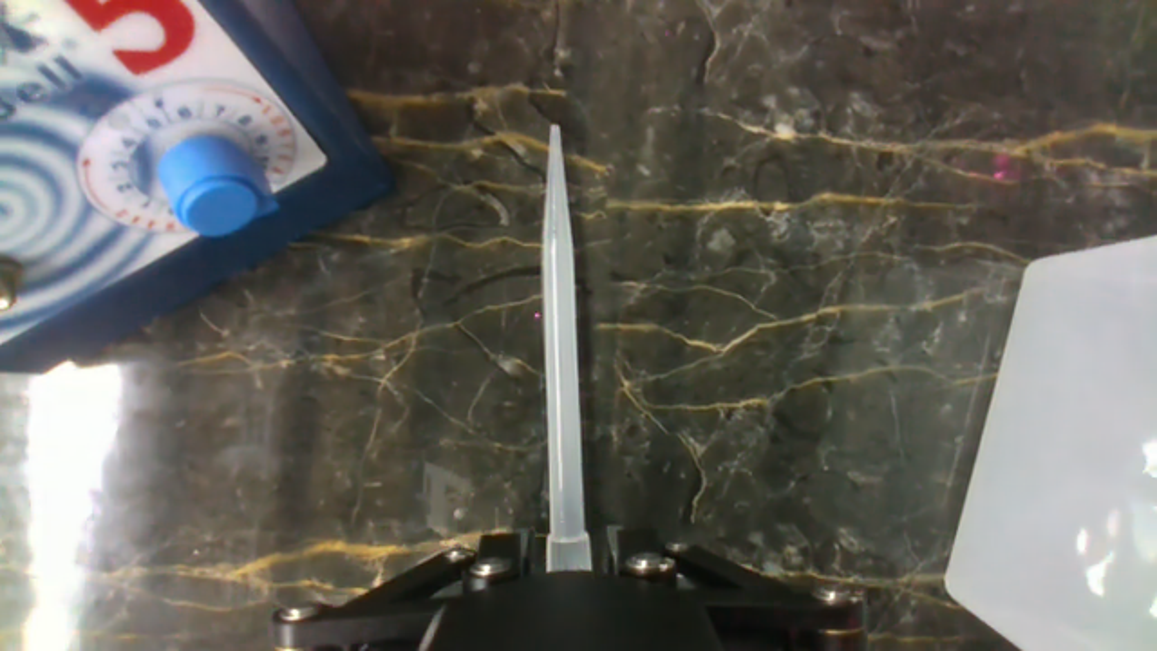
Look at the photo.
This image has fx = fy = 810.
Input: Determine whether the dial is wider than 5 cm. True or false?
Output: False.
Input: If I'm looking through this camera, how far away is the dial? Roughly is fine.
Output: 19 cm.
